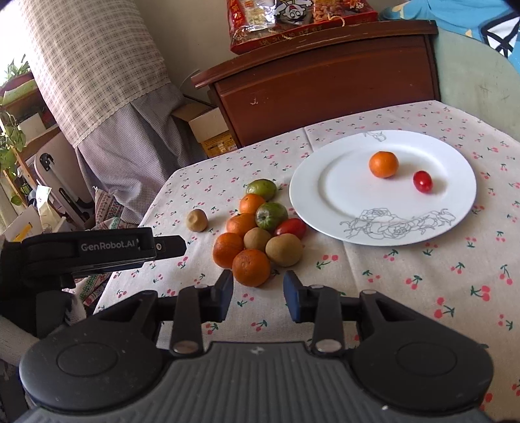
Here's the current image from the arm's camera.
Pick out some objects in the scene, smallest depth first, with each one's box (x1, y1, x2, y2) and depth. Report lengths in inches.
red tomato: [413, 171, 433, 193]; 7.2 in
brown kiwi: [266, 233, 303, 267]; 7.5 in
brown kiwi: [243, 227, 271, 252]; 8.3 in
red tomato: [274, 218, 306, 239]; 8.4 in
white plate: [290, 130, 476, 246]; 9.7 in
green tomato: [246, 179, 277, 201]; 10.7 in
brown kiwi: [186, 209, 208, 232]; 10.9 in
brown wooden cabinet: [191, 20, 440, 146]; 16.2 in
cardboard box: [172, 102, 238, 158]; 23.6 in

